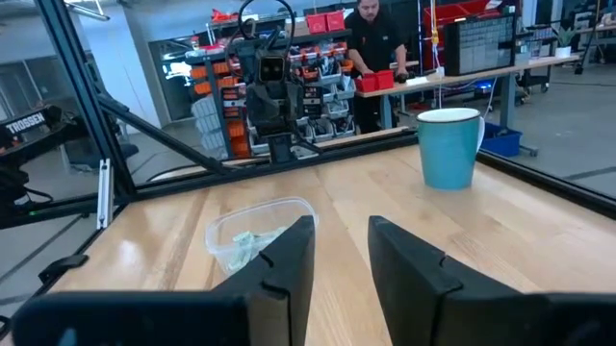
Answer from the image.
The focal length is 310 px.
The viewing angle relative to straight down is 68°.
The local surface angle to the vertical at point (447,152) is 2°.
